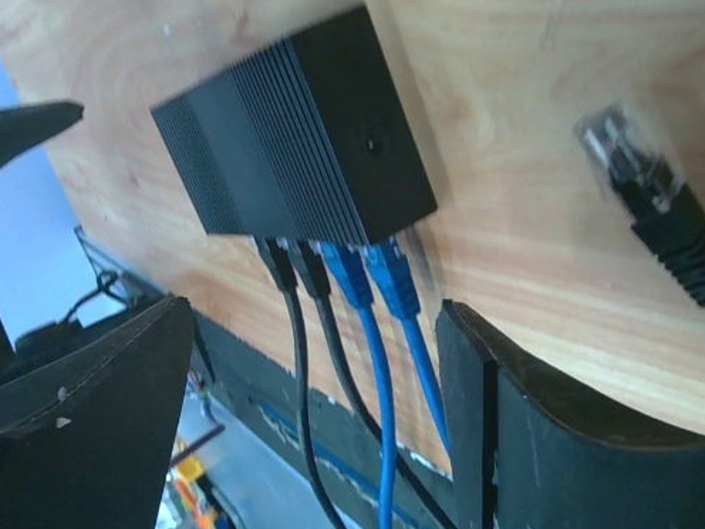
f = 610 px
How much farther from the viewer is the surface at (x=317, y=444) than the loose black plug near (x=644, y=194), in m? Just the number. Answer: 0.294
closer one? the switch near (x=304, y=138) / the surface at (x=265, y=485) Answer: switch near (x=304, y=138)
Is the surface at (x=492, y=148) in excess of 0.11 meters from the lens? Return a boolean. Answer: true
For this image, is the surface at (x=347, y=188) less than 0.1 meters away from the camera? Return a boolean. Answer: false
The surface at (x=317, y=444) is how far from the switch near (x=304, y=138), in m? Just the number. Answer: 0.279
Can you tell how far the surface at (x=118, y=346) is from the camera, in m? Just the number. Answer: 0.107
